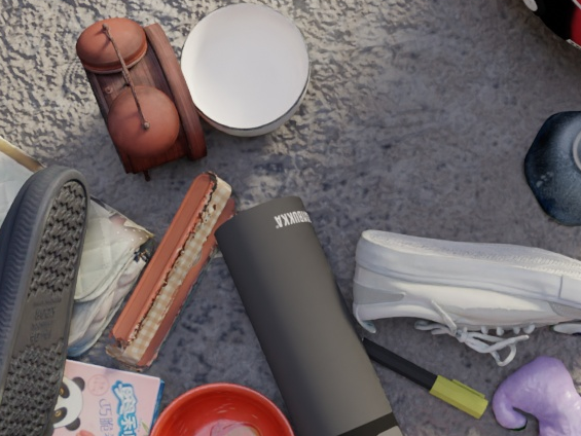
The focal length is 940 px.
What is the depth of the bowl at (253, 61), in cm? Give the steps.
Opposite edges: (245, 3), (245, 136)
Actual span ≈ 11.8 cm
Span in the image = 136 − 3 = 133 px
Distance from the camera = focal length × actual span / span in the image = 940 × 11.8 / 133 = 83.4 cm
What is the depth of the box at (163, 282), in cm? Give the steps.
Opposite edges: (223, 179), (122, 364)
Actual span ≈ 18.8 cm
Span in the image = √((223 − 122)² + (364 − 179)²) = 211 px
Distance from the camera = focal length × actual span / span in the image = 940 × 18.8 / 211 = 83.8 cm
